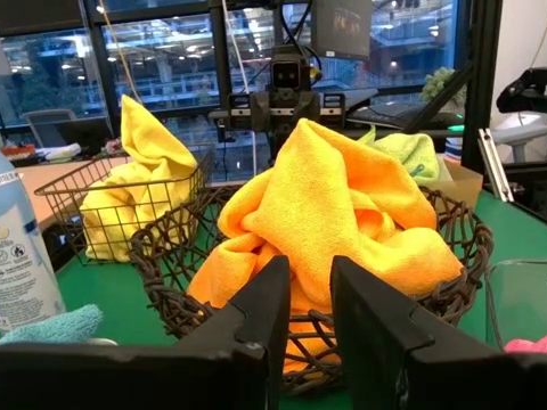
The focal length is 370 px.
1. depth check: pixel (463,261) beyond pixel (91,25)?
No.
2. How far back from the lens is pixel (108,32)?
3.38 m.
3. Is pixel (305,65) nearer to the point the photo was taken from than pixel (32,55)?
Yes.
